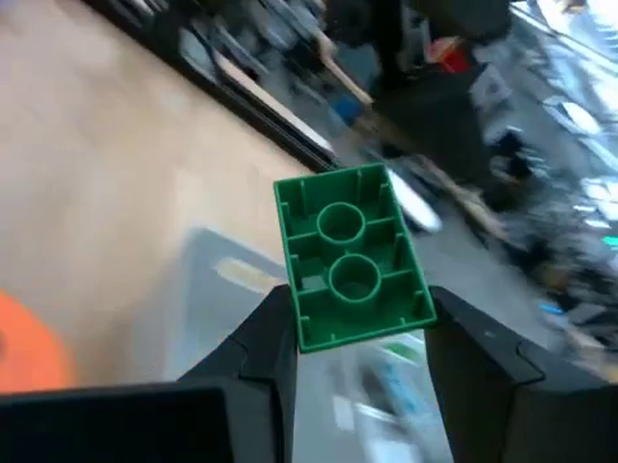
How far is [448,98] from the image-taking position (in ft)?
0.59

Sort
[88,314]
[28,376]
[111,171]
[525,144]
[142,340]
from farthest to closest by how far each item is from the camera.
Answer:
[525,144] → [111,171] → [88,314] → [142,340] → [28,376]

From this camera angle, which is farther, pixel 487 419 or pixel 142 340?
pixel 142 340

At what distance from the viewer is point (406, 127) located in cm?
18.1

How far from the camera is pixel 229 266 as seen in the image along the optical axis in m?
0.32

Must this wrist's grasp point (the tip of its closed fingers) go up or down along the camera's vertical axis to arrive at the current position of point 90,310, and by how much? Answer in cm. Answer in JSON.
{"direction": "down", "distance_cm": 3.1}

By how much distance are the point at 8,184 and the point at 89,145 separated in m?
0.09

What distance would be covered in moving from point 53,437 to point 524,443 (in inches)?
2.34

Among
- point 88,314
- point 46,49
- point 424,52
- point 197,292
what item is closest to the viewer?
point 424,52

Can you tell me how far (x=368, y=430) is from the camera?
324mm

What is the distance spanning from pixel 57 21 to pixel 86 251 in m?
0.30

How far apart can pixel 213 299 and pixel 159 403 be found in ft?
0.93

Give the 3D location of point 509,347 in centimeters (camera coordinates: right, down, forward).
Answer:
(3.5, 2.0, 7.0)

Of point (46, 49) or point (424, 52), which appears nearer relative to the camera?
point (424, 52)

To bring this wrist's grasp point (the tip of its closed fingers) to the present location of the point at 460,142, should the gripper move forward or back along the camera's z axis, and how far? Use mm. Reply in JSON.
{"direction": "forward", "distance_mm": 59}

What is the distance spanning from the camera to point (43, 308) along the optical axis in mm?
247

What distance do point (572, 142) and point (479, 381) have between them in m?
5.16

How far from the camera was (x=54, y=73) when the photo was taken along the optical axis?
0.39 metres

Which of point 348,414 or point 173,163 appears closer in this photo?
point 348,414

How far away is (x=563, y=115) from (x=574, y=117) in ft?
0.38

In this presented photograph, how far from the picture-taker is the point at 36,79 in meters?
0.36

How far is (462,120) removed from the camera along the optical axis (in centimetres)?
17.2

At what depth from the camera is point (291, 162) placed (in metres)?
0.67

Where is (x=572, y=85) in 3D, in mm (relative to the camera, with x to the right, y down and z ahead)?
(2728, -1513, 4182)

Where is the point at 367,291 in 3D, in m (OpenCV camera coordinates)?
(0.015, 0.015, 0.106)

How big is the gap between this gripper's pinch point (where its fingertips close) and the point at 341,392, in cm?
24.5

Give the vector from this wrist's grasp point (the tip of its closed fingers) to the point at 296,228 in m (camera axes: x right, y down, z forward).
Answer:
(-0.018, -0.020, 0.007)
